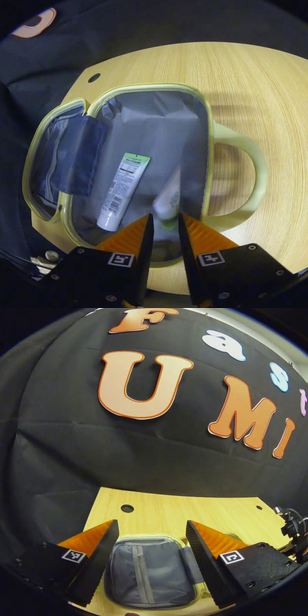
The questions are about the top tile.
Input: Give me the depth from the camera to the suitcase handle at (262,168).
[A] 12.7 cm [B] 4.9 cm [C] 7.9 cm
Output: A
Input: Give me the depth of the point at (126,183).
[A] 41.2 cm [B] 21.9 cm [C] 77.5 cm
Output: B
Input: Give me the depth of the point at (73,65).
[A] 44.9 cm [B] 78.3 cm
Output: A
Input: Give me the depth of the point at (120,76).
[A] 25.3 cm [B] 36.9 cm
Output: B
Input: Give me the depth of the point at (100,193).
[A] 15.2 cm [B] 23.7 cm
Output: B
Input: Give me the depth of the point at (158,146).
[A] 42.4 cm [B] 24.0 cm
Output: B
